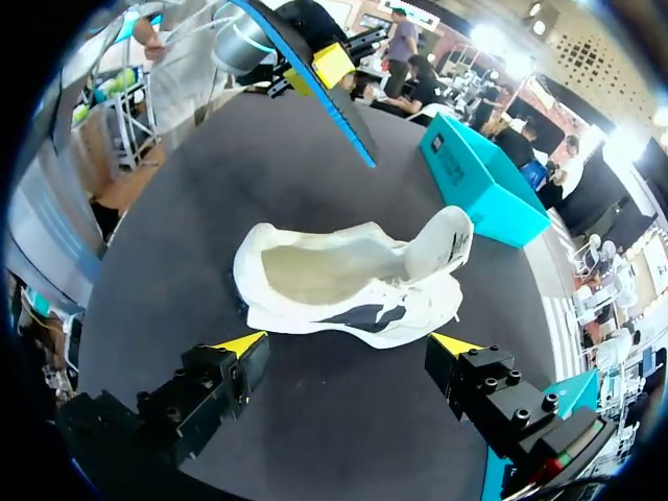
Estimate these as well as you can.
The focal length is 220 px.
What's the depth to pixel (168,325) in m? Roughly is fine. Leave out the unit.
0.19
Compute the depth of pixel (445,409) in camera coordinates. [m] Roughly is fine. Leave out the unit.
0.23
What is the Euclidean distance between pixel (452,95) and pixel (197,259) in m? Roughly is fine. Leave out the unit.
4.92
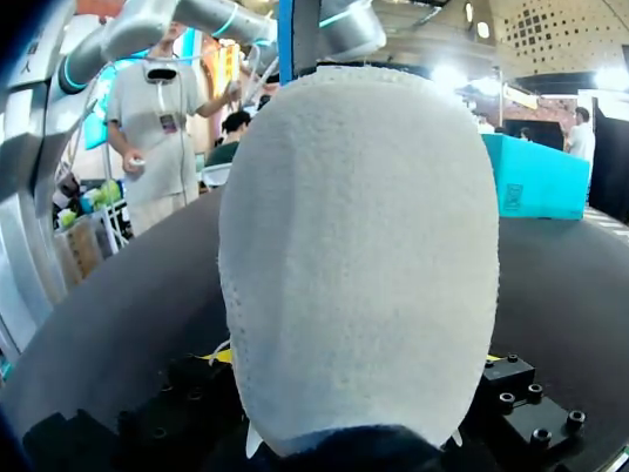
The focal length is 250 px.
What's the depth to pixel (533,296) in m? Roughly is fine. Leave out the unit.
0.14
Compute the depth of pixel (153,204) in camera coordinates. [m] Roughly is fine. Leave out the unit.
0.84
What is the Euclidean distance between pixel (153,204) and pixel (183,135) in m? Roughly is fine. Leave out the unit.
0.35
